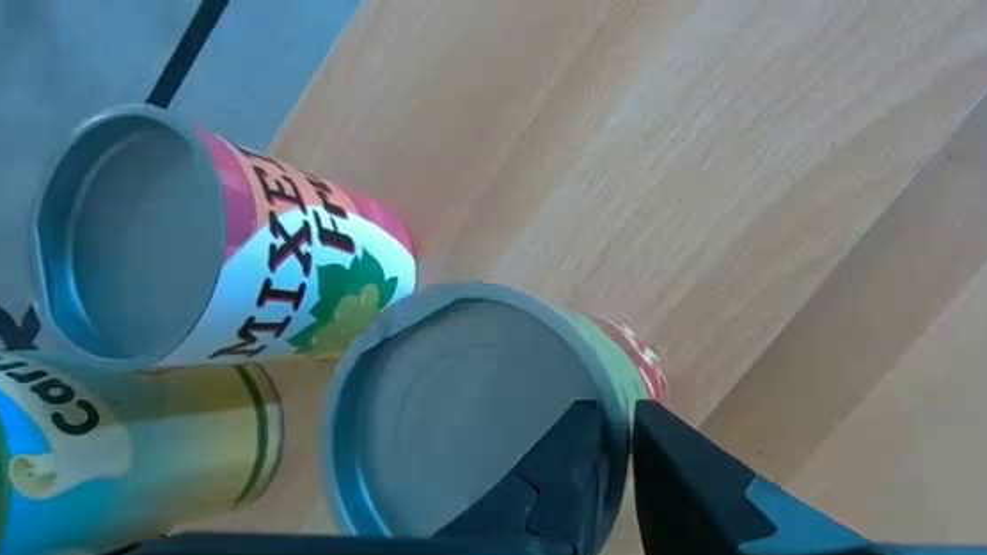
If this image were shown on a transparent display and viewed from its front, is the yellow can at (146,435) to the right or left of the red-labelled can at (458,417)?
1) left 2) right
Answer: 1) left
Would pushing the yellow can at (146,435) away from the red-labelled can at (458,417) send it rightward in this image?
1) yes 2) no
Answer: 2) no
